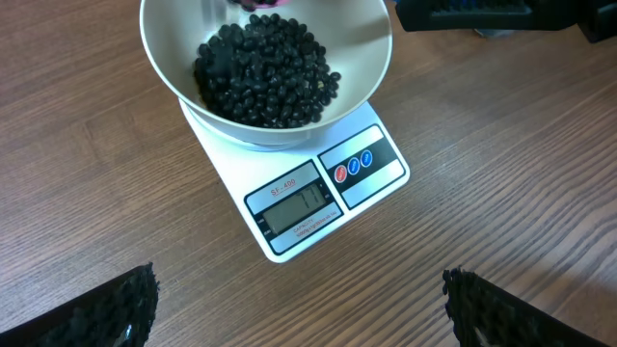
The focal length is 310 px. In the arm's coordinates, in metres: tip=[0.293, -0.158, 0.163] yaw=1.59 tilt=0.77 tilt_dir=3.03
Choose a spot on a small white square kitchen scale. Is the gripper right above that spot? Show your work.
Small white square kitchen scale: at (290, 245)
Going straight down, the gripper lands at: (280, 276)
Error right in the picture ≈ 0.006 m
Error up in the picture ≈ 0.025 m
Picture right, in the arm's axes = (cos(yaw), sin(yaw)) = (cos(1.59), sin(1.59)) = (-0.019, 1.000)
Picture up, in the arm's axes = (-sin(yaw), cos(yaw)) = (-1.000, -0.019)
Move = error right * picture right + error up * picture up = 0.006 * (-0.019, 1.000) + 0.025 * (-1.000, -0.019) = (-0.025, 0.006) m
Goal = tip + move = (0.293, -0.158) + (-0.025, 0.006) = (0.268, -0.152) m
Distance to move = sqrt((-0.025)^2 + 0.006^2) = 0.026 m
Lined up (within 0.02 m)? 0.026 >= 0.02, so no
